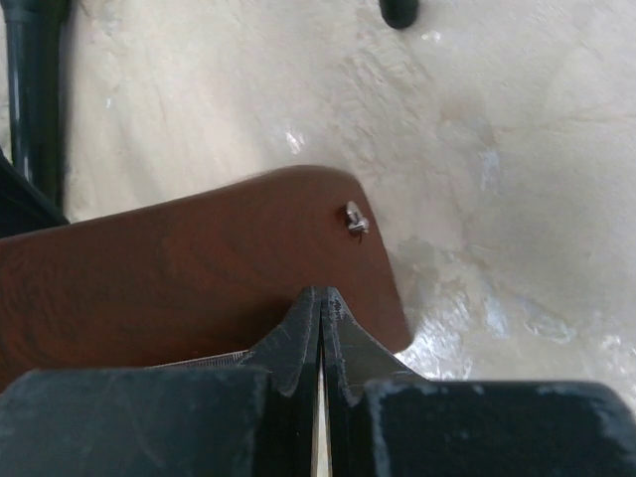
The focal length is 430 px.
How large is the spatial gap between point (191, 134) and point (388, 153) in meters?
0.142

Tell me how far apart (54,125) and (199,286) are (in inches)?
11.55

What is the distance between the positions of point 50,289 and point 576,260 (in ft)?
0.675

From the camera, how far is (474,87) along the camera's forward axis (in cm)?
21.1

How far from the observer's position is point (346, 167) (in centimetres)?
24.5

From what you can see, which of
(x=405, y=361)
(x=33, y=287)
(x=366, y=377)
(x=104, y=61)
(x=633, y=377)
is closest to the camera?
(x=366, y=377)

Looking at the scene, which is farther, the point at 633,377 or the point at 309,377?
the point at 633,377

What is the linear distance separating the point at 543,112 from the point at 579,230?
0.186 ft

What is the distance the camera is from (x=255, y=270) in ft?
0.474

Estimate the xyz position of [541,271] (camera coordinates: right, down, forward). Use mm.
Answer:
(106, 16, 201)

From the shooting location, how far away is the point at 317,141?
0.253 meters

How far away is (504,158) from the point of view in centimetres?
20.6

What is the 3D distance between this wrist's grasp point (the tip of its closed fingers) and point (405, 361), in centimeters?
10.6

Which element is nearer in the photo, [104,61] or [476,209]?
[476,209]

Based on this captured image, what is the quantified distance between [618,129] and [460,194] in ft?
0.235

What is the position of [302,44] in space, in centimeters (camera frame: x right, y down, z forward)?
(-0.9, -11.4, 25.4)

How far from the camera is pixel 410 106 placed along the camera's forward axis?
22.6 centimetres

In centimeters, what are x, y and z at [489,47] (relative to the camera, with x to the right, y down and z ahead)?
(8.3, -9.3, 20.7)

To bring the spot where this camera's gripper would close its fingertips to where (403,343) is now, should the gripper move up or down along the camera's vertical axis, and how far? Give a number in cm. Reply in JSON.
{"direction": "down", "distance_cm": 2.7}

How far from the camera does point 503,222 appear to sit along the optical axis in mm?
208

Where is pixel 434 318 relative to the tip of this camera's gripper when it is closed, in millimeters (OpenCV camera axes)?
(61, 14, 78)

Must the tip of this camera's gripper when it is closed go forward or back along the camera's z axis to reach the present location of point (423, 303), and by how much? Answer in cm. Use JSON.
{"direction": "forward", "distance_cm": 8.0}

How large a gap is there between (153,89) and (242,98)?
81 mm

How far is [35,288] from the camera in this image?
11.4 centimetres

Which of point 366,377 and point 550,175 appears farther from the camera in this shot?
point 550,175

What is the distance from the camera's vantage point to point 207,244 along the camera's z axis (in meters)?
0.138

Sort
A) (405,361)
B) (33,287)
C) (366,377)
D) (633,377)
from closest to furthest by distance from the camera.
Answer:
(366,377) → (33,287) → (633,377) → (405,361)
